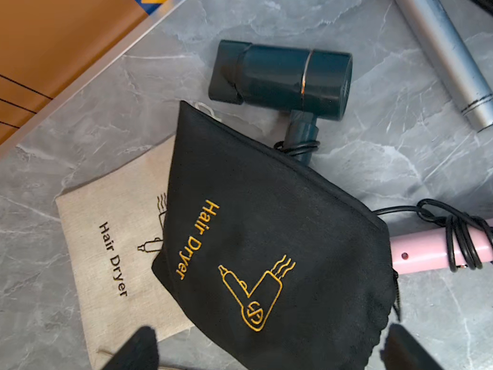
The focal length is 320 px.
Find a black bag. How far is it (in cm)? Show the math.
Pixel: (271, 257)
Opposite edges: (207, 336), (317, 173)
Apparent size = sqrt((317 - 207)^2 + (336 - 173)^2) = 197 px
True size: about 19.2 cm
Depth = focal length * true size / apparent size = 320 * 19.2 / 197 = 31.2 cm
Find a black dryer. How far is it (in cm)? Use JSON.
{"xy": [284, 80], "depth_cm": 32.4}
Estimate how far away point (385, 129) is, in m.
0.350
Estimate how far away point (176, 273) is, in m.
0.320
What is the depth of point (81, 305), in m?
0.398
